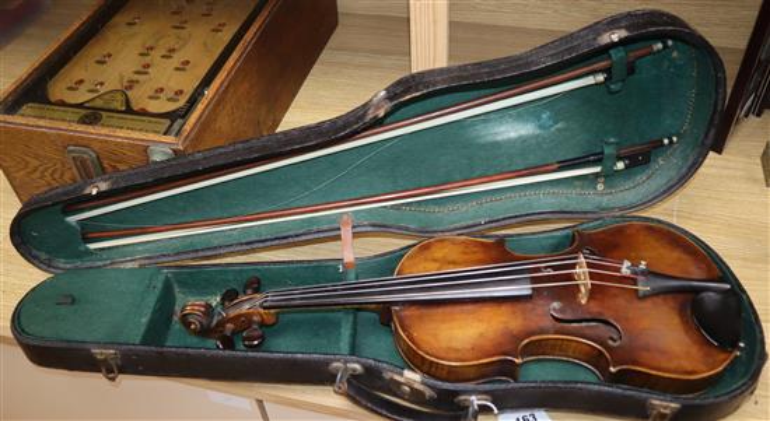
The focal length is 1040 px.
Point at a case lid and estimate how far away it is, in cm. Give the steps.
Location: (420, 157)
Opposite edges: (17, 246), (723, 90)
Apparent size = sqrt((723 - 17)^2 + (246 - 90)^2) = 723 px
Real size ≈ 73.0 cm
Depth = focal length * real size / apparent size = 1040 * 73.0 / 723 = 105.0 cm
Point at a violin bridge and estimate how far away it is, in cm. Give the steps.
Location: (583, 280)
Opposite edges: (580, 253), (584, 304)
Apparent size = sqrt((584 - 580)^2 + (304 - 253)^2) = 51 px
Real size ≈ 4.7 cm
Depth = focal length * real size / apparent size = 1040 * 4.7 / 51 = 95.8 cm
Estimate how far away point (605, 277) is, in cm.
98.1
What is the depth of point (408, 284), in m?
0.984
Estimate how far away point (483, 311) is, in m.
0.976
